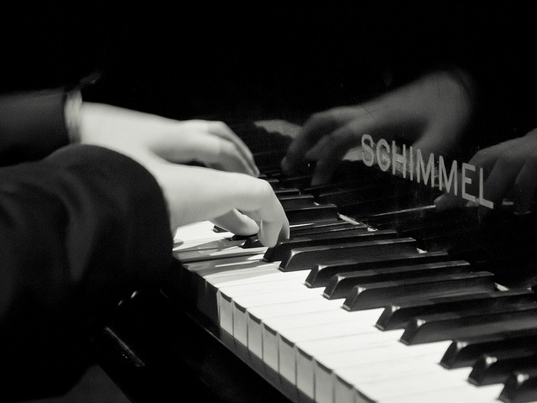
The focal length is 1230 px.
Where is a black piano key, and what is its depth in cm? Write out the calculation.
Position in the image: (415, 290)
Opposite edges: (345, 300), (492, 276)
Span in pixels = √((492 − 345)² + (300 − 276)²) = 149 px
Physical span ≈ 7.3 cm
Distance from the camera = focal length × physical span ÷ span in pixels = 1230 × 7.3 ÷ 149 = 60.3 cm
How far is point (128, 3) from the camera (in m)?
0.834
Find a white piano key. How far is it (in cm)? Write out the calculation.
Position in the image: (317, 333)
Opposite edges: (263, 358), (381, 311)
Span in pixels = √((381 − 263)² + (358 − 311)²) = 127 px
Physical span ≈ 5.8 cm
Distance from the camera = focal length × physical span ÷ span in pixels = 1230 × 5.8 ÷ 127 = 56.2 cm
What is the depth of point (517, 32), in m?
0.569
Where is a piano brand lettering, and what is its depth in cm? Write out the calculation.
Position in the image: (424, 170)
Opposite edges: (362, 146), (492, 205)
Span in pixels = √((492 − 362)² + (205 − 146)²) = 143 px
Physical span ≈ 7.5 cm
Distance from the camera = focal length × physical span ÷ span in pixels = 1230 × 7.5 ÷ 143 = 64.5 cm
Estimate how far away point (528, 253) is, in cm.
57.9
